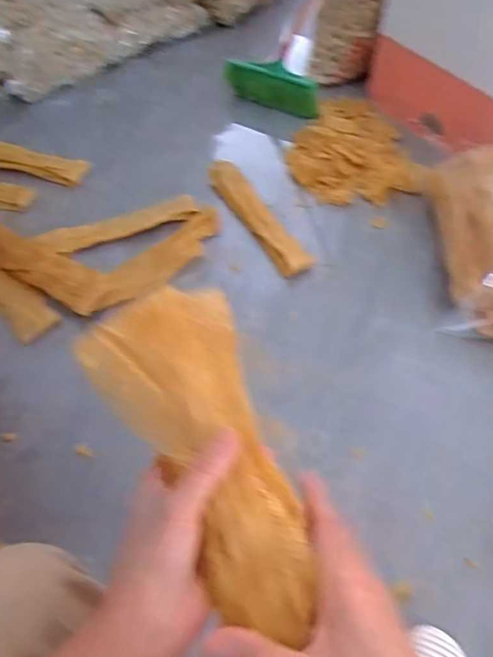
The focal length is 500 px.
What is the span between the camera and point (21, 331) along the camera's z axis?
35.49 inches

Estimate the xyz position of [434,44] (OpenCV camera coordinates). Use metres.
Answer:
(0.435, -0.659, 1.159)

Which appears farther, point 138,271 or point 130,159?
point 130,159

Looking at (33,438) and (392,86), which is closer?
(33,438)

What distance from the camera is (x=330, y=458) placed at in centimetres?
82.1

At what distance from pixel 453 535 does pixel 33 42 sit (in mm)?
1394

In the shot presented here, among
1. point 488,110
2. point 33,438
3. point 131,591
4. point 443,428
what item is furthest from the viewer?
point 488,110

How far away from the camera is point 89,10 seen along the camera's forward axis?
4.008 feet

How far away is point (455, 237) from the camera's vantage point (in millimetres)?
949

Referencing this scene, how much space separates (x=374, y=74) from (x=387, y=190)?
0.377 metres

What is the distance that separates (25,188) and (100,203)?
0.184 meters

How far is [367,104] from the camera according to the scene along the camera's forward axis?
1.328m

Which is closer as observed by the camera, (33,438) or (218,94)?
(33,438)

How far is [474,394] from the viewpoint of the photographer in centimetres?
85.0

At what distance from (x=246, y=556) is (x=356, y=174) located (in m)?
1.018

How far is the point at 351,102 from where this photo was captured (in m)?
1.337

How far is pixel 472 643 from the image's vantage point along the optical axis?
2.139 feet

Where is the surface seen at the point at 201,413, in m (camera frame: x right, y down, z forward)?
(-0.028, 0.053, 0.310)

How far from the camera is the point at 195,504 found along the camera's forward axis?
0.281m

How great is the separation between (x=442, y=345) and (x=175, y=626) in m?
0.766

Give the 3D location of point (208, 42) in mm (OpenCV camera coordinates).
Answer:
(-115, -853, 1482)

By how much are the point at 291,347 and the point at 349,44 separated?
880mm

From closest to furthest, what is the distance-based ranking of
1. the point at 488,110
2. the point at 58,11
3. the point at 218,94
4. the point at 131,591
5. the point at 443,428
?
the point at 131,591
the point at 443,428
the point at 488,110
the point at 58,11
the point at 218,94
